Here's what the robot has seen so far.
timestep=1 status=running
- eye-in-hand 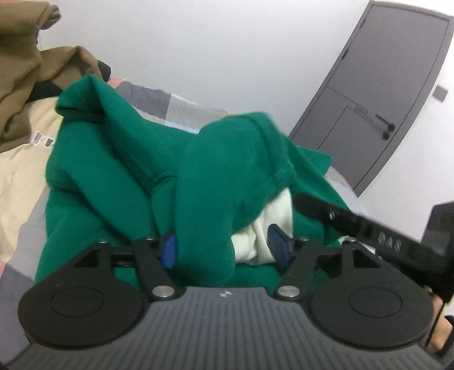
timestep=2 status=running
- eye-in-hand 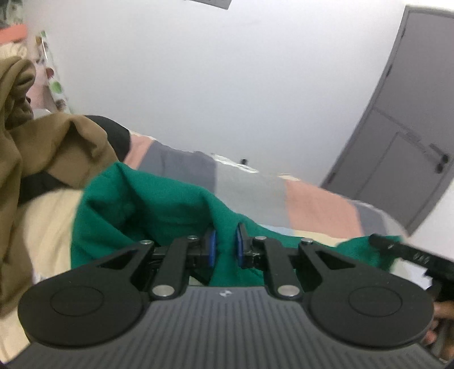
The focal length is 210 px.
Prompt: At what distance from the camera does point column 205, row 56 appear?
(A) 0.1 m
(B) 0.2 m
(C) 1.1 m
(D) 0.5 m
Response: (C)

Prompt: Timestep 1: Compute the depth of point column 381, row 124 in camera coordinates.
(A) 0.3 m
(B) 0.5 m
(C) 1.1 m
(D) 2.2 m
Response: (C)

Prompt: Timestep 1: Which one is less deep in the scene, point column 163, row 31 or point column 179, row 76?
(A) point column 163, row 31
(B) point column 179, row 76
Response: (A)

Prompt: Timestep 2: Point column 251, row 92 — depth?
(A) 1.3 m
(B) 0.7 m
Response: (A)

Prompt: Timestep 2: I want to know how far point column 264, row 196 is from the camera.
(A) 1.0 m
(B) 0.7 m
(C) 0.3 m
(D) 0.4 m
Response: (D)

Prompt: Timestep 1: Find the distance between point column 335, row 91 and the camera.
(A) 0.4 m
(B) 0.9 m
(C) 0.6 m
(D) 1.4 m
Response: (D)

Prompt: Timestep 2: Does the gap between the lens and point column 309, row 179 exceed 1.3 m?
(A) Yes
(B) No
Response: (A)

